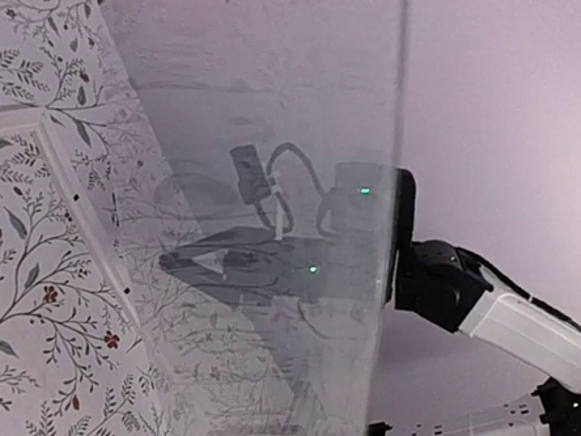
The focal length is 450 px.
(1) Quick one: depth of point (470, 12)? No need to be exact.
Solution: 21 in
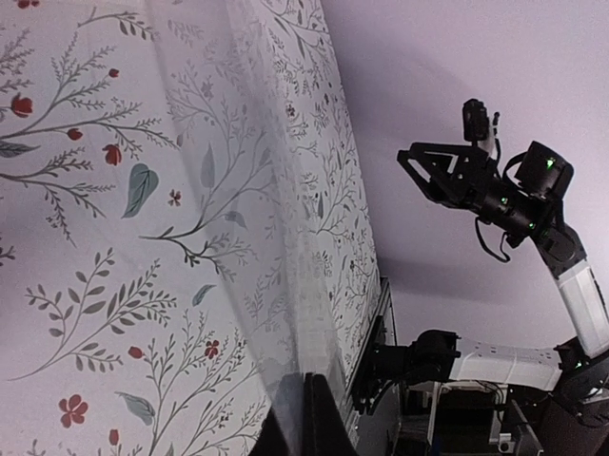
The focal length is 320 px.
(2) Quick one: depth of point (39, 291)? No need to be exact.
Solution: 4 in
